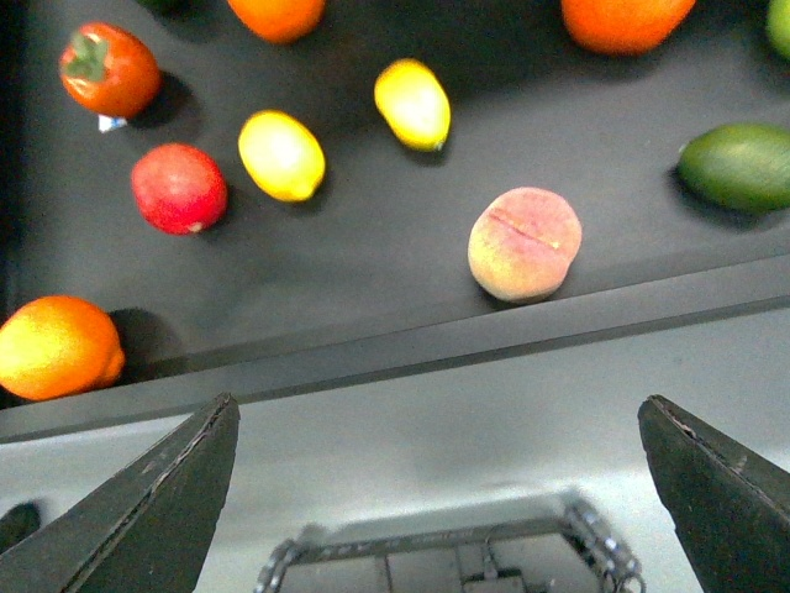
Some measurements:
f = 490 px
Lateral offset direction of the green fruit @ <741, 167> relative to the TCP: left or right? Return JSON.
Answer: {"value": "right"}
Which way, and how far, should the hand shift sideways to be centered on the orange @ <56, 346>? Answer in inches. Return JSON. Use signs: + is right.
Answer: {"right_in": -11.6}
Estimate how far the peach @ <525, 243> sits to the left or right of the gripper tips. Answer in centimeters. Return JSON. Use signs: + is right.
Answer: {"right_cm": 8.1}
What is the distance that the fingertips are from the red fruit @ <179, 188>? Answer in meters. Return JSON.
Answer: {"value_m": 0.384}
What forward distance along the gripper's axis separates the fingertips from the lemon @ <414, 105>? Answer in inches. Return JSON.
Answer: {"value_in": 13.8}
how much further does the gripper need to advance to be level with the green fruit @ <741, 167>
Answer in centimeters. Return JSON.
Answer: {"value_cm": 25.6}
